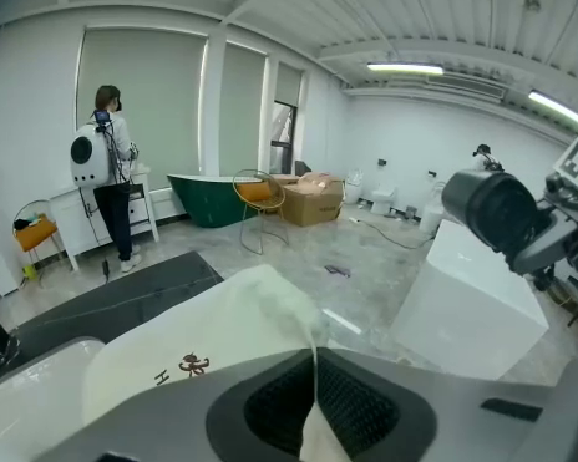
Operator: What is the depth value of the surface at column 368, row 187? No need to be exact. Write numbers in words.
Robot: Four hundred twenty-four centimetres
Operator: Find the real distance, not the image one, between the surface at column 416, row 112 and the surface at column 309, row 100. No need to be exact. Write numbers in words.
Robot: Two hundred eighteen centimetres
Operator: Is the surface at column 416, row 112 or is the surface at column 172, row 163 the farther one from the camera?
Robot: The surface at column 416, row 112
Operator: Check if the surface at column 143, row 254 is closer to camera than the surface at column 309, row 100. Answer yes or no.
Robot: Yes
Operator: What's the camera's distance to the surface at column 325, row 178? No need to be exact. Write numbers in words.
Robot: Two hundred seventy-four centimetres
